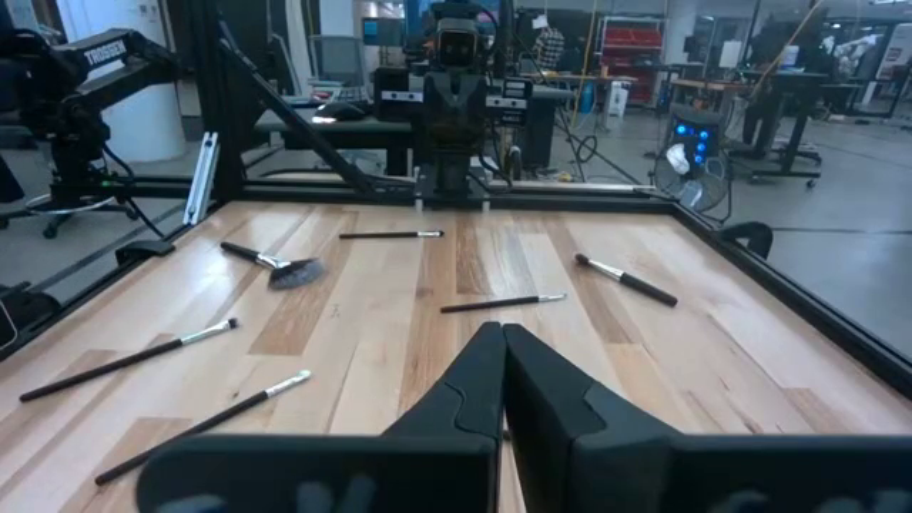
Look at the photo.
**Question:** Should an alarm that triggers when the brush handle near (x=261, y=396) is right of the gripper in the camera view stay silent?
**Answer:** yes

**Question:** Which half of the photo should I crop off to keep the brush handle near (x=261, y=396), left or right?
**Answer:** right

